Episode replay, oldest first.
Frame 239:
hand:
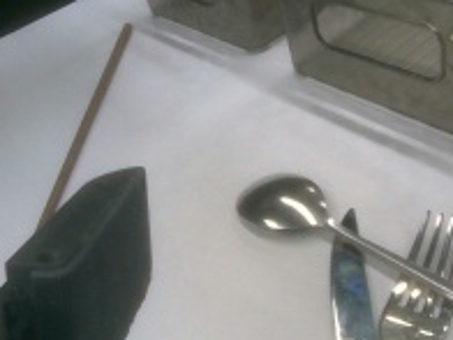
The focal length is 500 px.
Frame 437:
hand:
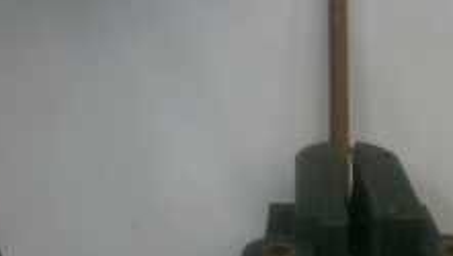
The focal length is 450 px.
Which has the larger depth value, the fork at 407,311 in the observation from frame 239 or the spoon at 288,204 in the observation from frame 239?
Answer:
The spoon
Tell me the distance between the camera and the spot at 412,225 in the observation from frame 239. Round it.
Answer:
9 inches
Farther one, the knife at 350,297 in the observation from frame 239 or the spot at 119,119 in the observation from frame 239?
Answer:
The spot at 119,119 in the observation from frame 239
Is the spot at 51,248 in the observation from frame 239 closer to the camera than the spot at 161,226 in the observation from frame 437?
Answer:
Yes
